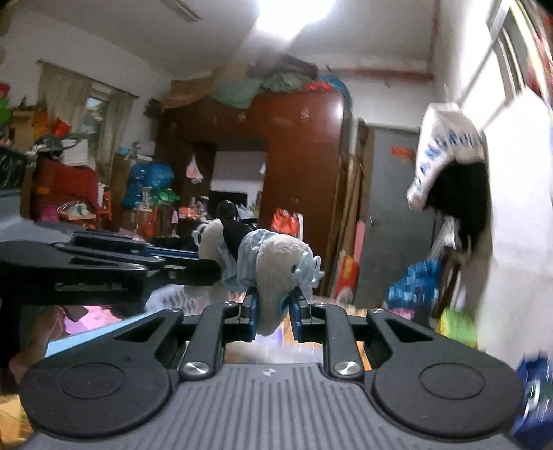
Depth-wise, the point at (x=189, y=423) or the brown wardrobe @ (x=293, y=145): which comes first?
the point at (x=189, y=423)
Which is more close to camera, the point at (x=183, y=185) or the point at (x=269, y=138)?
the point at (x=269, y=138)
How far into the scene is the point at (x=114, y=159), counting from the camera?
about 2.98 metres
Report the depth value at the point at (x=106, y=197).
about 2.89 metres
Tell me the distance from the viewpoint to the point at (x=358, y=51).
about 2.41 metres
